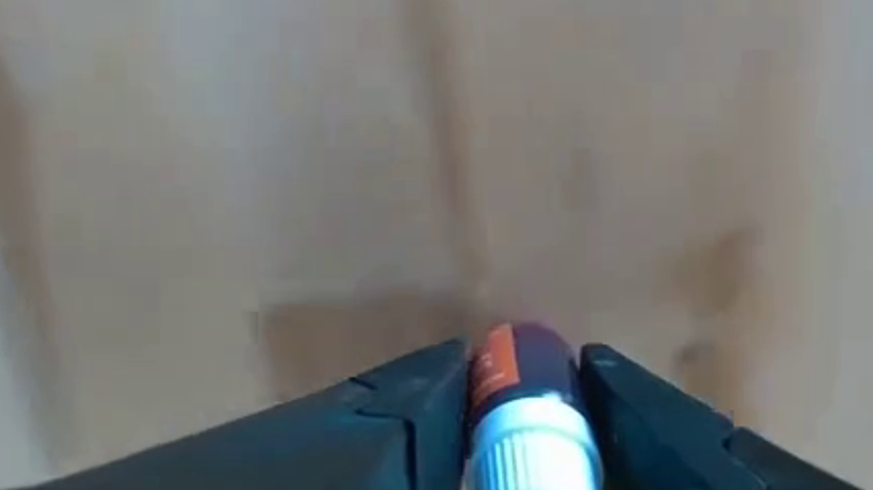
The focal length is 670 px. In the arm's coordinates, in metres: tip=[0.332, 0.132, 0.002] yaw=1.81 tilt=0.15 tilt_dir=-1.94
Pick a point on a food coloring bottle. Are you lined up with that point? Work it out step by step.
Food coloring bottle: at (521, 456)
Spot straight below the gripper: (531, 369)
Gap right in the image ~ 0.000 m
Gap up in the image ~ 0.002 m
Image right, in the arm's axes = (cos(yaw), sin(yaw)) = (cos(1.81), sin(1.81)) = (-0.237, 0.972)
Image up, in the arm's axes = (-sin(yaw), cos(yaw)) = (-0.972, -0.237)
Move = gap right * image right + gap up * image up = 0.000 * (-0.237, 0.972) + 0.002 * (-0.972, -0.237) = (-0.002, 0.000) m
New position = tip + move = (0.332, 0.132) + (-0.002, 0.000) = (0.330, 0.132) m
Distance to move = sqrt((-0.002)**2 + 0.000**2) = 0.002 m
Lined up (within 0.02 m)? 0.002 < 0.02, so yes
